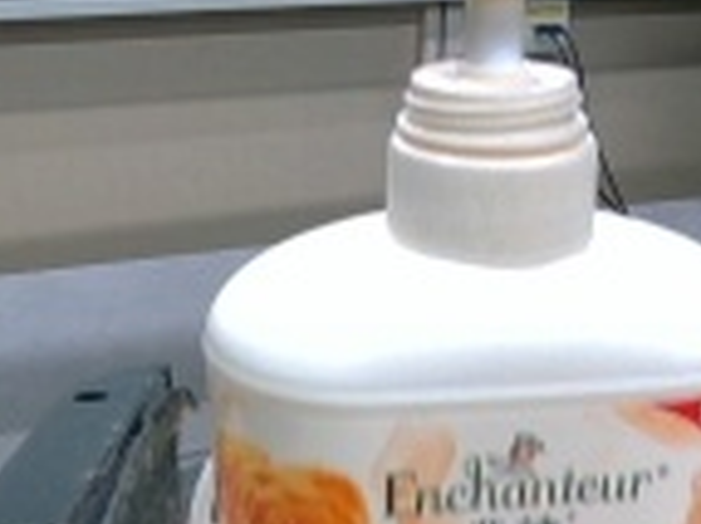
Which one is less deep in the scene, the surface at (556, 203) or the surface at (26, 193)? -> It looks like the surface at (556, 203) is nearer.
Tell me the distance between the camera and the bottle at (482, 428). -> 167 millimeters.
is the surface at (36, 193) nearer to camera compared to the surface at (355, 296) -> No
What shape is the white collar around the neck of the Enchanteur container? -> Round, like a short cylinder
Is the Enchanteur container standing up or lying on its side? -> It is standing upright.
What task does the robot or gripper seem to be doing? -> Probably approaching the Enchanteur bottle
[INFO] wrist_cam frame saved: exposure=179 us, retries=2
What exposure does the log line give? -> 179 us
